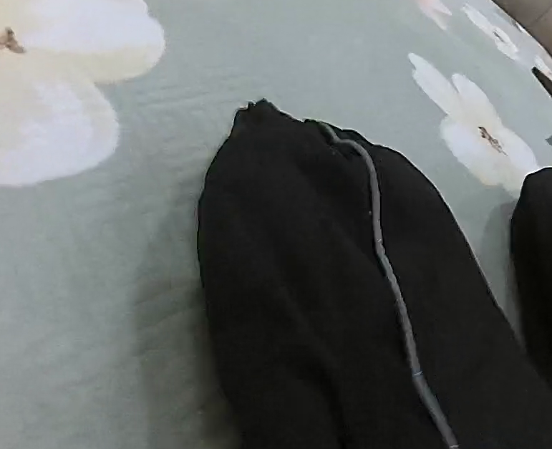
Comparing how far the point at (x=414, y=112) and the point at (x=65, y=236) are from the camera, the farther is the point at (x=414, y=112).
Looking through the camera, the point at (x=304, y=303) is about 12.5 centimeters away.
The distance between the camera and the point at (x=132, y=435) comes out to 11.1 centimeters.
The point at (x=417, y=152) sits 27.8 centimeters from the camera.
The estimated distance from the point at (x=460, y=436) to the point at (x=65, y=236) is 14.3 centimeters.
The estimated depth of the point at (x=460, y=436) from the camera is 11.7 centimeters.
